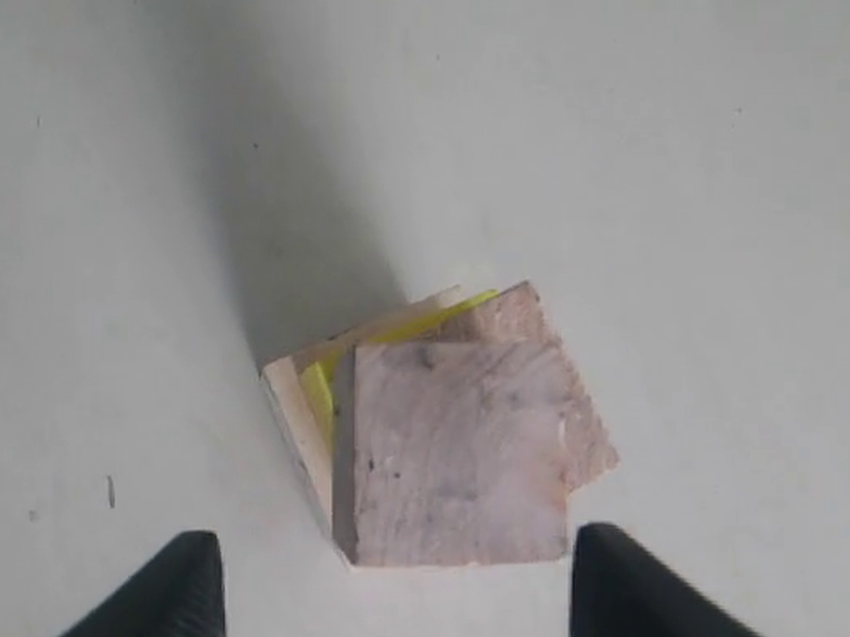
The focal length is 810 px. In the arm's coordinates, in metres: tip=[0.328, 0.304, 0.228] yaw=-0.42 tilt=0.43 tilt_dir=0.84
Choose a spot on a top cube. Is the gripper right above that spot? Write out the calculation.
Top cube: pixel (456, 452)
Going straight down, the gripper lands at: (379, 561)
Gap right in the picture ≈ 0.014 m
Gap up in the picture ≈ 0.018 m
Picture right, in the arm's axes = (cos(yaw), sin(yaw)) = (cos(-0.42), sin(-0.42)) = (0.913, -0.408)
Picture up, in the arm's axes = (-sin(yaw), cos(yaw)) = (0.408, 0.913)
Move = gap right × picture right + gap up × picture up = 0.014 × (0.913, -0.408) + 0.018 × (0.408, 0.913) = (0.020, 0.011) m
New position = tip + move = (0.328, 0.304) + (0.020, 0.011) = (0.348, 0.315) m
Distance to move = √(0.020² + 0.011²) = 0.023 m
Lined up (within 0.02 m)? 0.023 ≥ 0.02, so no
